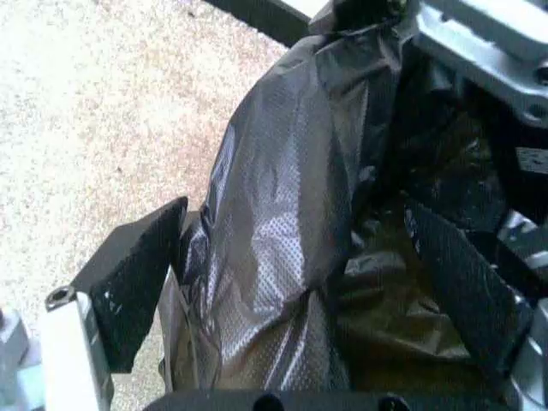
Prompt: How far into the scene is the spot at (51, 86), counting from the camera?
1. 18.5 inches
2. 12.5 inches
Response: 2. 12.5 inches

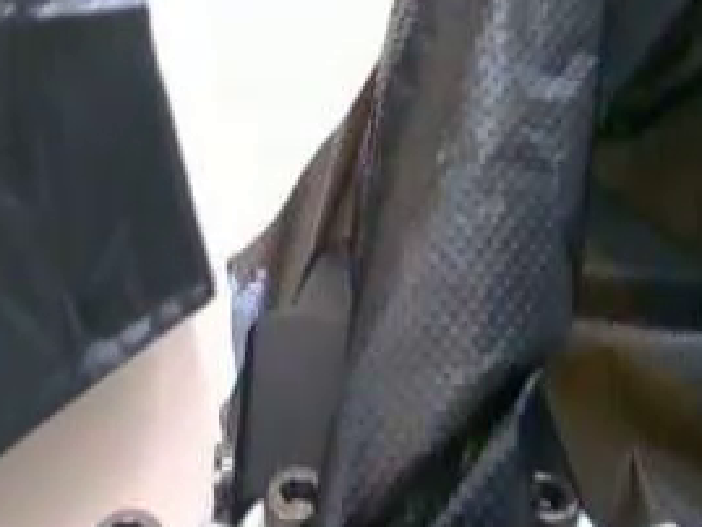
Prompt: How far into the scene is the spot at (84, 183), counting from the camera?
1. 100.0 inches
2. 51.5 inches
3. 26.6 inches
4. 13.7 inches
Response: 4. 13.7 inches

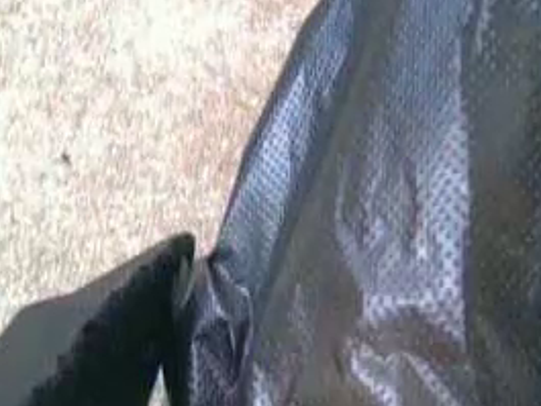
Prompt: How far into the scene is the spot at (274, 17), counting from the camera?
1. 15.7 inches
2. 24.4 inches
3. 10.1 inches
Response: 1. 15.7 inches

